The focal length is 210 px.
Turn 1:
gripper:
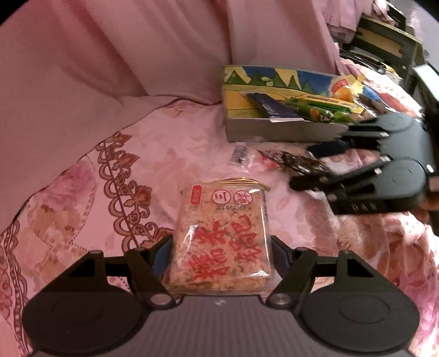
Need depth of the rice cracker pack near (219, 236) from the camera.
141mm
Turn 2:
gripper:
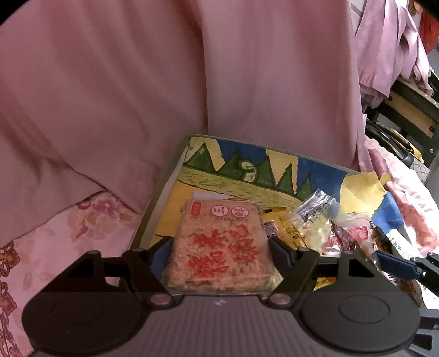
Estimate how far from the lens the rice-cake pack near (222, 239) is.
135mm
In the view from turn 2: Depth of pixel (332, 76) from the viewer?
247mm
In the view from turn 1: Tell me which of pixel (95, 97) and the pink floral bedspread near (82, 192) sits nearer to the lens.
the pink floral bedspread near (82, 192)
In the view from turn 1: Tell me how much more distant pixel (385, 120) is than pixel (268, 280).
41mm
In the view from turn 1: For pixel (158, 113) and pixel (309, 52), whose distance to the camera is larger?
pixel (309, 52)
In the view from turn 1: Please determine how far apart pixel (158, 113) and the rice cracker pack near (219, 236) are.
230mm
